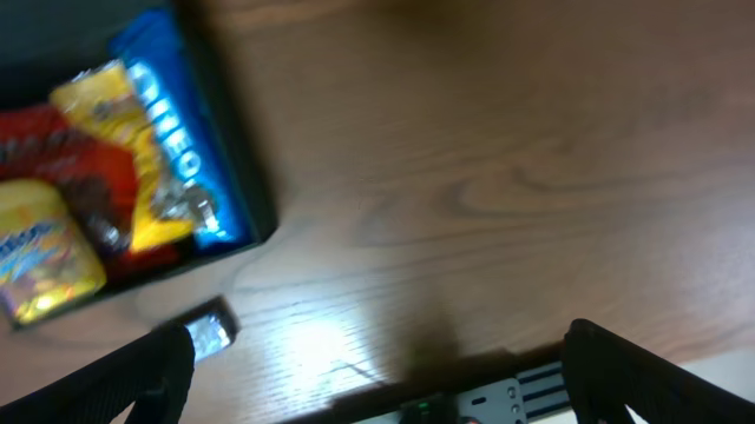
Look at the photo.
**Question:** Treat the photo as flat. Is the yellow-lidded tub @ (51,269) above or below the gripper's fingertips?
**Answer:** above

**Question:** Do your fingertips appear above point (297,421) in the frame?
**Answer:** yes

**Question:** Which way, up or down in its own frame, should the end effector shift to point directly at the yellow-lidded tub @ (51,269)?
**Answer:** down

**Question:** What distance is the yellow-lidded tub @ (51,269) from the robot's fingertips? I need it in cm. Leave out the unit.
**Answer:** 28.4

